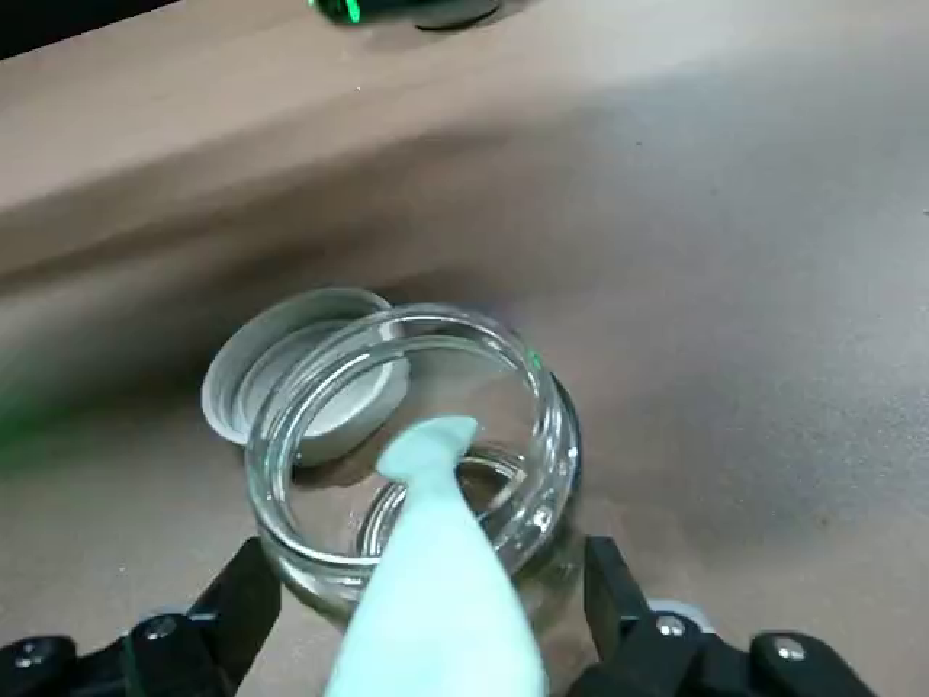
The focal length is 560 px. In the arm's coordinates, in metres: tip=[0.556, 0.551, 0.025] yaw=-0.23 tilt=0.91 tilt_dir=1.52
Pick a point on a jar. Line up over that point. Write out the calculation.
Jar: pixel (327, 516)
Where the gripper would land: (435, 547)
Error right in the picture ≈ -0.046 m
Error up in the picture ≈ 0.027 m
Picture right, in the arm's axes = (cos(yaw), sin(yaw)) = (cos(-0.23), sin(-0.23)) = (0.974, -0.228)
Picture up, in the arm's axes = (-sin(yaw), cos(yaw)) = (0.228, 0.974)
Move = error right × picture right + error up × picture up = -0.046 × (0.974, -0.228) + 0.027 × (0.228, 0.974) = (-0.039, 0.037) m
Target = tip + move = (0.556, 0.551) + (-0.039, 0.037) = (0.517, 0.588) m
Distance to move = √((-0.039)² + 0.037²) = 0.054 m
Lined up before the move (within 0.02 m)? 0.054 ≥ 0.02, so no
